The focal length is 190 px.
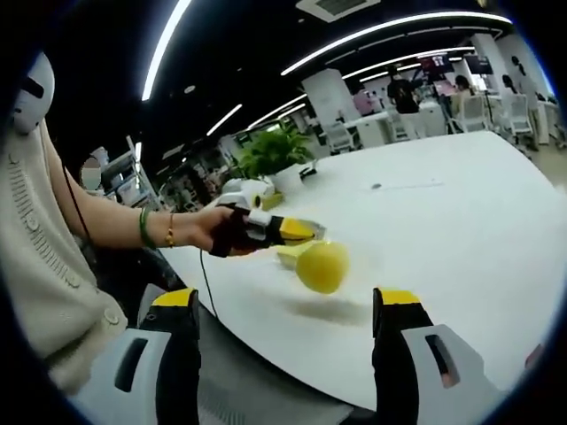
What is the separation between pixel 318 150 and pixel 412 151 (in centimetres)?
397.6

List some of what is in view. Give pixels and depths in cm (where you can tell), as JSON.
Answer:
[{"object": "cream cardigan", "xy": [45, 257]}, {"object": "potted plant", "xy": [269, 150], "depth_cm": 80.8}, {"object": "rounded yellow block", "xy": [322, 266], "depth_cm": 24.2}]

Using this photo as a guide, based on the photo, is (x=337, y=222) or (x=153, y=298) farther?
(x=337, y=222)

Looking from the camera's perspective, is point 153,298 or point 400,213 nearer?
point 153,298

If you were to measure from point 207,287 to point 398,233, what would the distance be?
0.534 metres

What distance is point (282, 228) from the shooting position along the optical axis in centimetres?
26.7

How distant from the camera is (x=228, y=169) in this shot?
5276mm

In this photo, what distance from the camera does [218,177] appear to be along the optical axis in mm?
5167

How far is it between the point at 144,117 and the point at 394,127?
15.233 feet

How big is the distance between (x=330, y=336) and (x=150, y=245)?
0.337 meters

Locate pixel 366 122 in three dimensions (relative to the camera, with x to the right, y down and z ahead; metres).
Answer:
(1.364, -1.459, 2.691)

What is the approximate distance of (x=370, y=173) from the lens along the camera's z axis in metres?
0.719

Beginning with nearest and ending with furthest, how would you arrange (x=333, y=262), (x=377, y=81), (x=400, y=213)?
1. (x=333, y=262)
2. (x=400, y=213)
3. (x=377, y=81)

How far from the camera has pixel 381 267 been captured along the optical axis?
0.306 m

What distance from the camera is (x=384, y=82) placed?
4.087 meters

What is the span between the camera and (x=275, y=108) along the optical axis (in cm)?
489.2

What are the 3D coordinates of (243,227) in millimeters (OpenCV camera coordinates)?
(-66, 29, 290)

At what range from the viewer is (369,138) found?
9.194 ft
